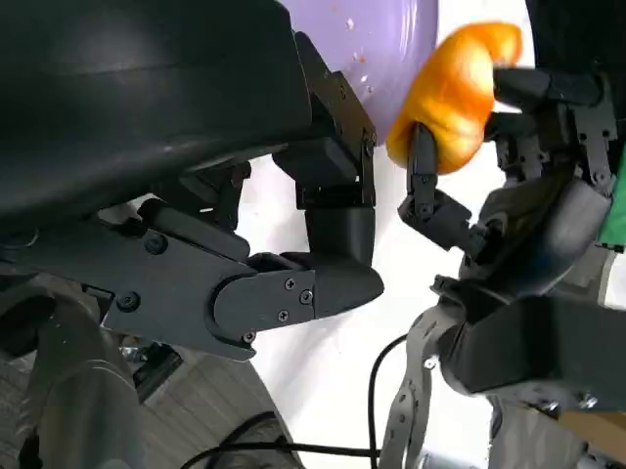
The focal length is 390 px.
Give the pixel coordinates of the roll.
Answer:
(452, 93)

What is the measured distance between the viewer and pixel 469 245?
0.217 meters

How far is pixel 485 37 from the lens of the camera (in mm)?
187

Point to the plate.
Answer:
(391, 39)

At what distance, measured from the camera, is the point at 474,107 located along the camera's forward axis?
19.6 cm

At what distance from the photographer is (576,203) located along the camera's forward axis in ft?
0.581

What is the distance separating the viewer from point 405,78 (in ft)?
1.084

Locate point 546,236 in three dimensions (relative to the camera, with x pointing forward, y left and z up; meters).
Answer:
(0.181, -0.108, 0.000)

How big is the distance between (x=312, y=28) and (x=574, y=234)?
0.691 ft

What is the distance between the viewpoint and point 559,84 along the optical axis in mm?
199

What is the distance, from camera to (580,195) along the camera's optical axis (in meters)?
0.178

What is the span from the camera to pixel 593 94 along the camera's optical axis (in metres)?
0.201

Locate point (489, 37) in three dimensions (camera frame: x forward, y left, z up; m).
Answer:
(0.187, -0.084, 0.098)
